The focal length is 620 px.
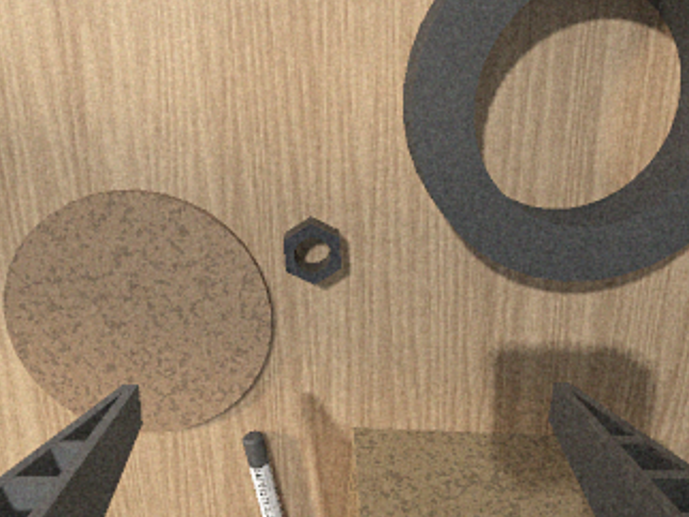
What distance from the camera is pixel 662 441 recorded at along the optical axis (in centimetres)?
25.3

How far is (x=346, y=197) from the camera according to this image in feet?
0.71

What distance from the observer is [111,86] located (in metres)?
0.20

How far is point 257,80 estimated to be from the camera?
203 millimetres

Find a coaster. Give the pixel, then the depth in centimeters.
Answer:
(139,306), 22.3 centimeters

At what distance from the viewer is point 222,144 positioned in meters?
0.21

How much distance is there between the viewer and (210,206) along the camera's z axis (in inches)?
8.50

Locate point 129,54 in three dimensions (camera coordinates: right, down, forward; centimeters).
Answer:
(-6.9, -6.5, 19.9)

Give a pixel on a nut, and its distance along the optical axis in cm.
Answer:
[312,268], 21.8 cm

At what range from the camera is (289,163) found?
0.695 feet

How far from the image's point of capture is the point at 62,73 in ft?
0.66
